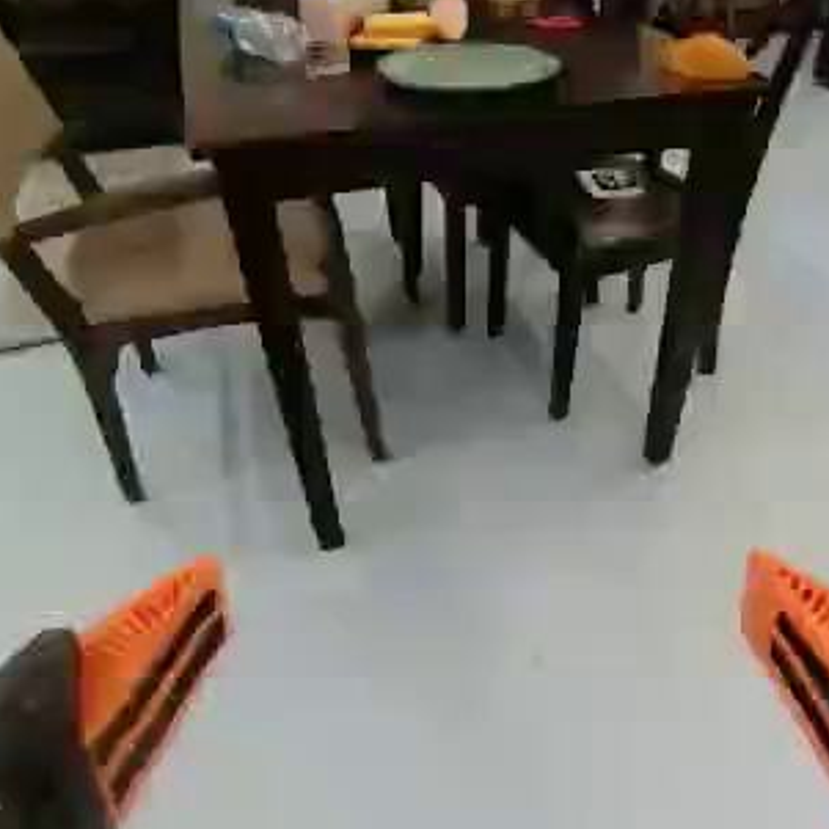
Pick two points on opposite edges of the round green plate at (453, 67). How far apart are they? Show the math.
Real size ≈ 24.5 cm
Opposite edges: (378, 67), (560, 67)
Size in the image = 560 - 378 = 182 px
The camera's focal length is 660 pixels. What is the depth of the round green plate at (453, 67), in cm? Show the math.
Distance = focal length × real size / size in the image = 660 × 24.5 / 182 = 88.8 cm
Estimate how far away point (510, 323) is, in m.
1.733
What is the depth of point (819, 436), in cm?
140.5
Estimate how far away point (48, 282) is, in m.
0.978
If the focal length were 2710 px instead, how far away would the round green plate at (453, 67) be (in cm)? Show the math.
Distance = focal length × real size / size in the image = 2710 × 24.5 / 182 = 364.8 cm
